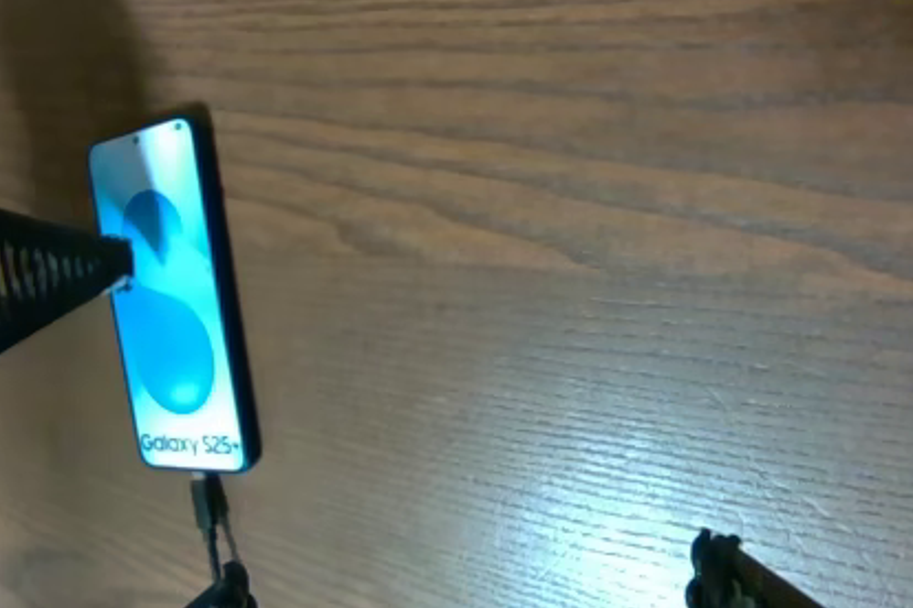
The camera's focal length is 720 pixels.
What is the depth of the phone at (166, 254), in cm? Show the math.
Real span ≈ 15.4 cm
Endpoints: (147, 127), (199, 469)
Apparent span = √((199 - 147)² + (469 - 127)²) = 346 px
Depth = focal length · real span / apparent span = 720 · 15.4 / 346 = 32.0 cm
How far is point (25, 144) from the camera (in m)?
0.365
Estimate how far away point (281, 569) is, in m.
0.329
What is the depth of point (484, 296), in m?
0.257
